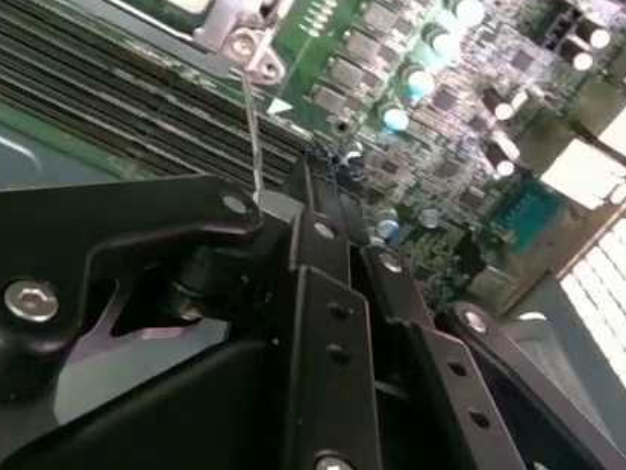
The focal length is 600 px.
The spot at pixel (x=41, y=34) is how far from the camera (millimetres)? Maybe 191 mm.
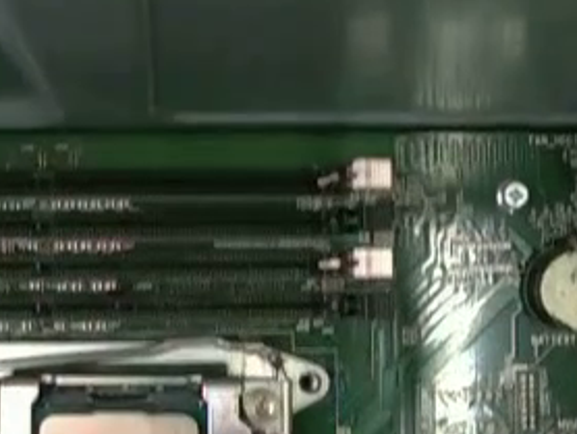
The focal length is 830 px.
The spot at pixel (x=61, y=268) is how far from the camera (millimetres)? Maybe 198 mm.
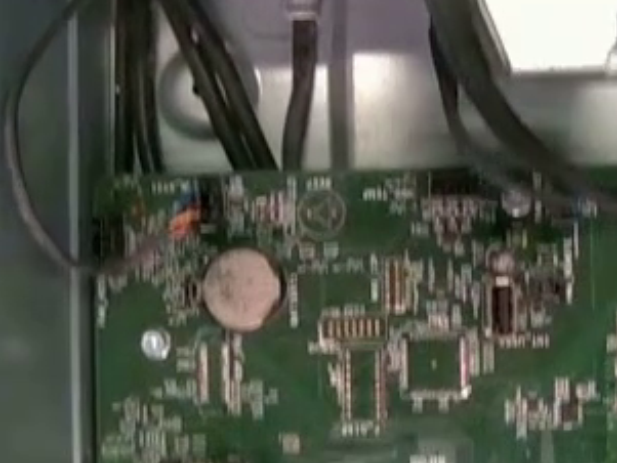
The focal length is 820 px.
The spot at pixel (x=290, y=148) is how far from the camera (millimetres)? Maybe 224 mm.
